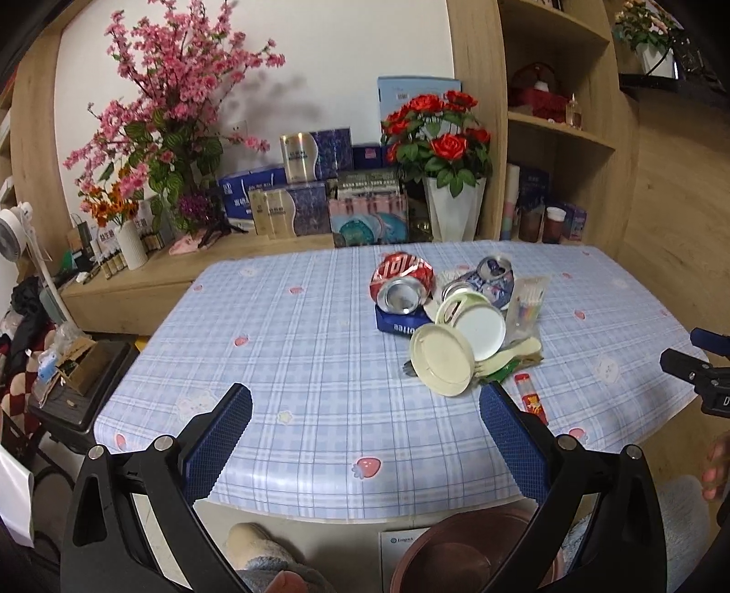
Question: depth of point x=555, y=215
Write numbers in words.
Answer: Sixty-eight centimetres

Question: Quick one: depth of point x=497, y=232? Write numbers in words.
Answer: Sixty-eight centimetres

Question: Please tell me the depth of point x=242, y=393 as seen from the camera. Write numbers in words.
Answer: Ten centimetres

